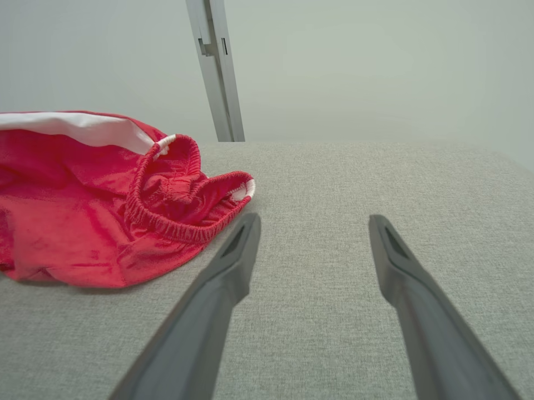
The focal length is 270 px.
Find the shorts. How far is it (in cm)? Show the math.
Pixel: (59, 211)
Edge pixels: (102, 113), (102, 288)
Size in the image = 288 − 113 = 175 px
Actual size ≈ 13.9 cm
Distance from the camera = focal length × actual size ÷ size in the image = 270 × 13.9 ÷ 175 = 21.4 cm
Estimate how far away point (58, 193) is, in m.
0.24
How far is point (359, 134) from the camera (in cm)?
76.1
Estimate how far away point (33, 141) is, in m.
0.23
